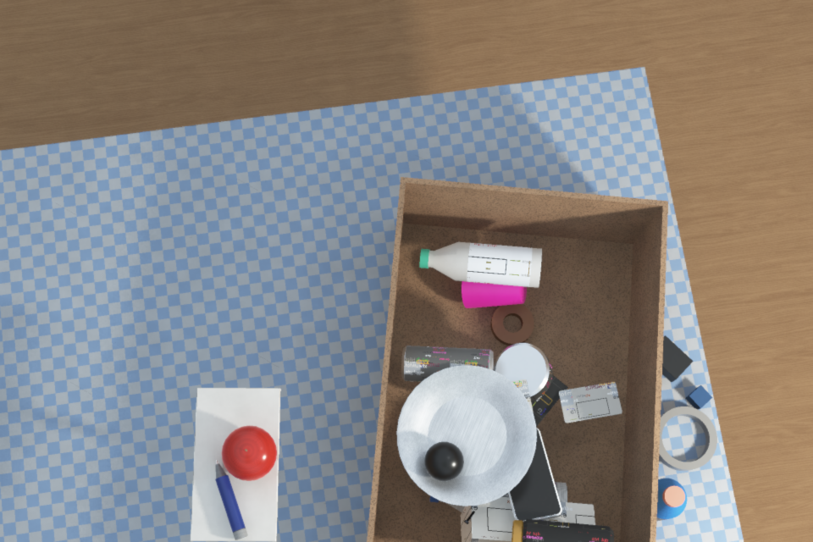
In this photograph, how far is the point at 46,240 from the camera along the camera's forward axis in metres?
2.003

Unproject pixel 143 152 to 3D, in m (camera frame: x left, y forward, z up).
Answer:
(0.441, 2.043, 0.200)

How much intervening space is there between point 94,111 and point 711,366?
149.0 cm

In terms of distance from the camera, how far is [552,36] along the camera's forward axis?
2.832 metres

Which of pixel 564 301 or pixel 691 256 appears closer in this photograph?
pixel 564 301

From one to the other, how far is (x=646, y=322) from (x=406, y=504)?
469 mm

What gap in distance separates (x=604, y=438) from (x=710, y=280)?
2.861 feet

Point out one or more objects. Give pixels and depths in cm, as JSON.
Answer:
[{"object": "ball", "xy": [444, 461], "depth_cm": 172.2}, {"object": "can", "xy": [526, 367], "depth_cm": 181.8}]

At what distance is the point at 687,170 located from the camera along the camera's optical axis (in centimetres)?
276.0

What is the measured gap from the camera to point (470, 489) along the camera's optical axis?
1.757m

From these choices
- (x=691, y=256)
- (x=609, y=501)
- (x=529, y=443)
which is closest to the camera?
(x=529, y=443)

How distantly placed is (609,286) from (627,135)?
0.269 metres

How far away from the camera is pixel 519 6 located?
284.8 centimetres

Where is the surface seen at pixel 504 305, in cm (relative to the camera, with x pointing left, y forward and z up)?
(-15.6, 194.4, -5.5)

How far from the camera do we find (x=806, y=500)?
258.9 cm

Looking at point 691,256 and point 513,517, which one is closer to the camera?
point 513,517

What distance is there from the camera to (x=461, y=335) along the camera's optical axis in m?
1.978

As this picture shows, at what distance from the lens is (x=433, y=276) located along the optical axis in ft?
6.562
